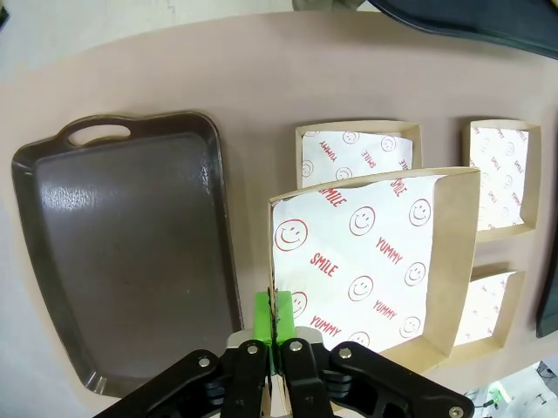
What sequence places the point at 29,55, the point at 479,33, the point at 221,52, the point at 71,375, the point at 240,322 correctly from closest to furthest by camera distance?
the point at 479,33, the point at 221,52, the point at 240,322, the point at 71,375, the point at 29,55

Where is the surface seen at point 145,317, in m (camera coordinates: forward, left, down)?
(0.375, 0.175, 0.138)

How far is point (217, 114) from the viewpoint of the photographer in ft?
1.041

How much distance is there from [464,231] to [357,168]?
0.174 meters

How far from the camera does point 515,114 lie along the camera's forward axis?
1.040 feet

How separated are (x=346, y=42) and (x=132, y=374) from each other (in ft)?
1.746

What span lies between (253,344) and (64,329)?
16.68 inches

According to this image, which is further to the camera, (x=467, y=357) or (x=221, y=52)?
(x=467, y=357)

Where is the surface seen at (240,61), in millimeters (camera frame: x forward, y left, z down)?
(303, 40, -159)

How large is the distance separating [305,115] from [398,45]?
0.447ft

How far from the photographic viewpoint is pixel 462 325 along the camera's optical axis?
39.4 cm

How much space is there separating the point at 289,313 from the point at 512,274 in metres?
0.432

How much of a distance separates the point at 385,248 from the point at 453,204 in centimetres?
5.4

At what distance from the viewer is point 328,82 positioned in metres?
0.310

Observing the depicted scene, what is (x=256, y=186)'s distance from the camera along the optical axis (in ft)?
1.108

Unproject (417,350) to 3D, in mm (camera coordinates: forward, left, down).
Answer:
(196, -99, 98)

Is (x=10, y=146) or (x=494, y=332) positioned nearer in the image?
(x=10, y=146)

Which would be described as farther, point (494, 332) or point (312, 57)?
point (494, 332)

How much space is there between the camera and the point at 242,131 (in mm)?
322

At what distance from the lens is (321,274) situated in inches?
6.16

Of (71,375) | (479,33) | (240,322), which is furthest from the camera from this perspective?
(71,375)

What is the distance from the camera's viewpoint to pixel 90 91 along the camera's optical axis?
1.000 ft

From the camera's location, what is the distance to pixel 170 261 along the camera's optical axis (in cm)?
35.5
